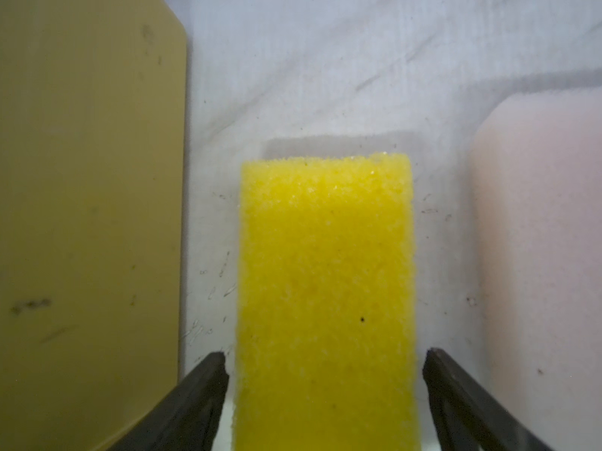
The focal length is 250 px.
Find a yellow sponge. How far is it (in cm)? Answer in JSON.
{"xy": [326, 348], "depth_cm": 9.2}
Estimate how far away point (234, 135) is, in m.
0.13
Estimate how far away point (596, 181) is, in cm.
8.2
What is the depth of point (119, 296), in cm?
8.6
